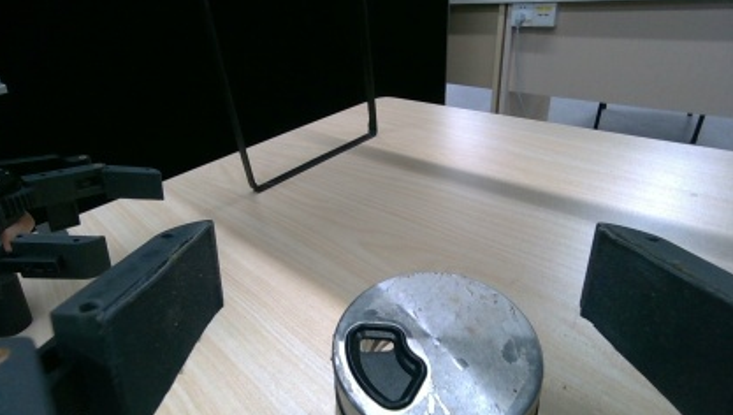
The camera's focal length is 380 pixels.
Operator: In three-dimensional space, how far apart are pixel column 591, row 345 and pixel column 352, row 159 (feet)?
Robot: 1.1
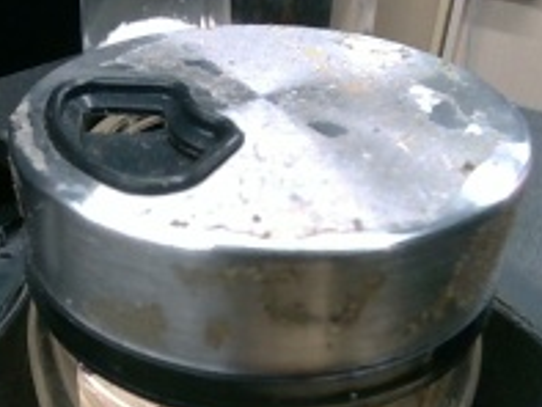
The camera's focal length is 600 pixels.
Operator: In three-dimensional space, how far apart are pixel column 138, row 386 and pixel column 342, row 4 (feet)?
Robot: 0.5
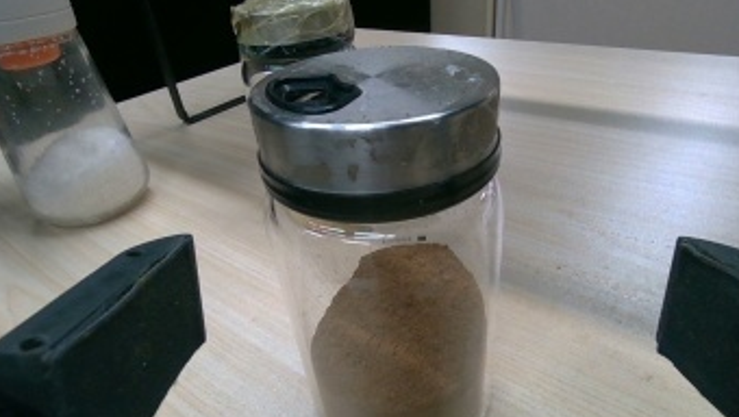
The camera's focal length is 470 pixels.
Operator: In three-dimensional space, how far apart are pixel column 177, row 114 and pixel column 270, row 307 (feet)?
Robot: 1.0
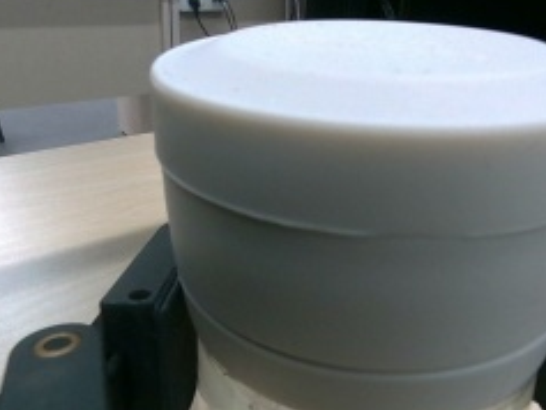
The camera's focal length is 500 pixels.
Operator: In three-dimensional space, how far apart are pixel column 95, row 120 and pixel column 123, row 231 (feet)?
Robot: 7.3
